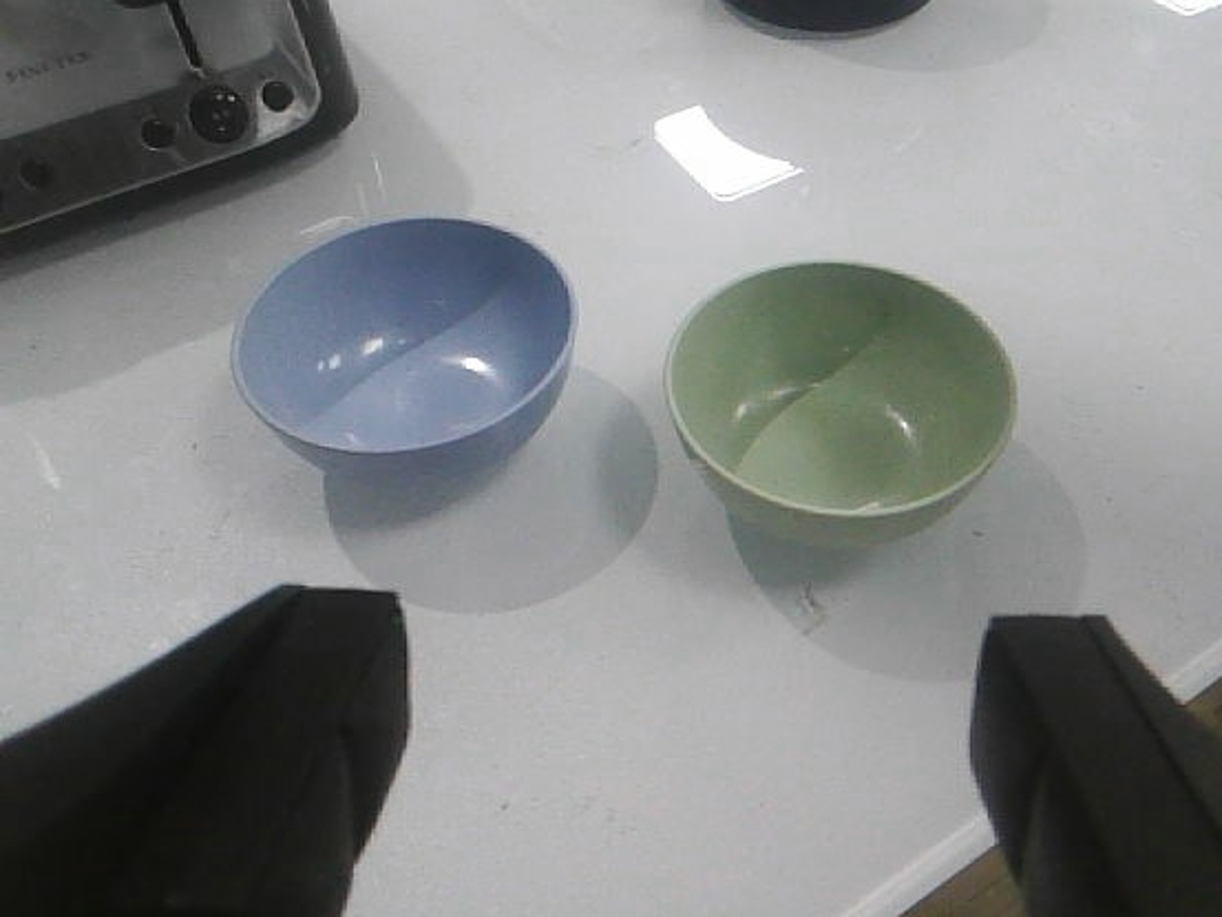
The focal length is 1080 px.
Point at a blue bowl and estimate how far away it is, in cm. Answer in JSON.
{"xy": [414, 341], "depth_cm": 49.4}
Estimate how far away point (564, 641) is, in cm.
40.6
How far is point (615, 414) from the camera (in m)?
0.48
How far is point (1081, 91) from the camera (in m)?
0.64
